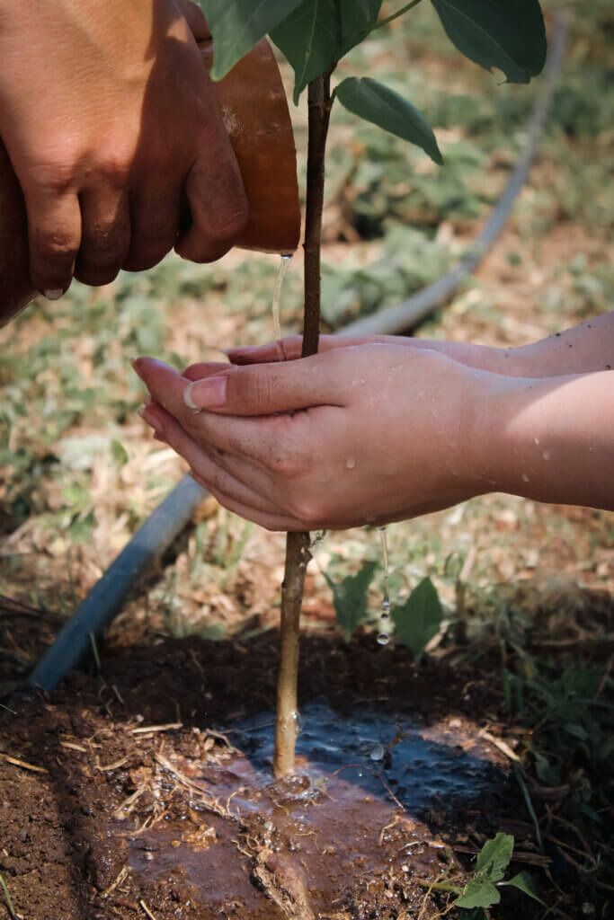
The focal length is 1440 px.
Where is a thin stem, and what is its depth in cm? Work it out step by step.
Position in the image: (311, 348)
Edges: (283, 773), (322, 77)
Apparent span = √((322 - 283)² + (773 - 77)²) = 697 px
Physical span ≈ 33.0 cm
Distance = focal length · physical span / apparent span = 1440 · 33.0 / 697 = 68.2 cm
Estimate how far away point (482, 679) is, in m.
0.798
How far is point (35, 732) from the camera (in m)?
0.704
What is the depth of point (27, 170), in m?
0.594
